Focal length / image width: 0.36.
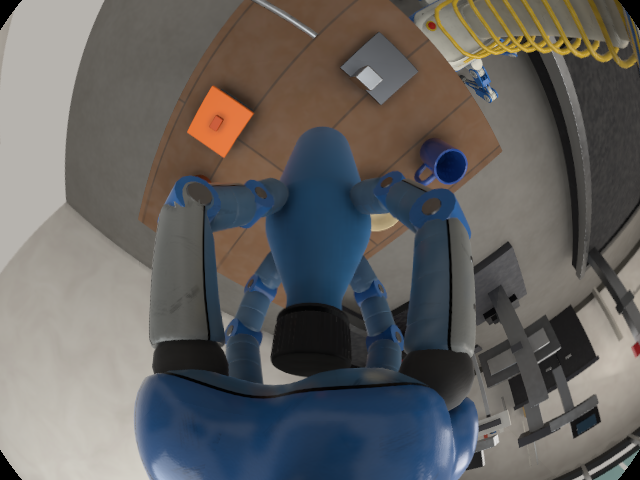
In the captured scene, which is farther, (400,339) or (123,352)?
(123,352)

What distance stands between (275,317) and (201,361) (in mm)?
2365

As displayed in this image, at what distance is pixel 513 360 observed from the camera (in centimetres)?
128.5

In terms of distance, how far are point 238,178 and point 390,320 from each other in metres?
0.447

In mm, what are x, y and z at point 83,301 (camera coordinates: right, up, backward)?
(-2033, -529, -1180)

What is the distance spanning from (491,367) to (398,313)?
107.0 centimetres

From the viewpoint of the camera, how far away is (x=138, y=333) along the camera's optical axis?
4.769ft

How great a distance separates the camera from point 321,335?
0.071 m

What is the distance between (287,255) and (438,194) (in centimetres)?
6.8

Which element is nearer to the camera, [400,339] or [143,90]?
[400,339]

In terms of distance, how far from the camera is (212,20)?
69.7 centimetres

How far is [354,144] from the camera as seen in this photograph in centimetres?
41.9

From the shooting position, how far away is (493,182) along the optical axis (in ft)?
3.985

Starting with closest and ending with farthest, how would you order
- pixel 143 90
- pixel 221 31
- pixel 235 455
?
pixel 235 455 < pixel 221 31 < pixel 143 90

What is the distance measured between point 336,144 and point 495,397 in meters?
5.755

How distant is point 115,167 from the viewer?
1197mm

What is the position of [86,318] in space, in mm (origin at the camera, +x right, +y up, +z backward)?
(-1955, -657, -1135)

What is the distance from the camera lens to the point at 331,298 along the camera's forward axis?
0.089 meters

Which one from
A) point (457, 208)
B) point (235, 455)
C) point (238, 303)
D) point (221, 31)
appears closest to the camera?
point (235, 455)

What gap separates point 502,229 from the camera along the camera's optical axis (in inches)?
57.00

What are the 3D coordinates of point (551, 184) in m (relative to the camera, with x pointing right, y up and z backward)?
(1.854, 0.444, -1.140)

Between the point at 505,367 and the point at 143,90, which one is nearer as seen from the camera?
the point at 143,90

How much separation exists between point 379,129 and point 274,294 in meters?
0.381
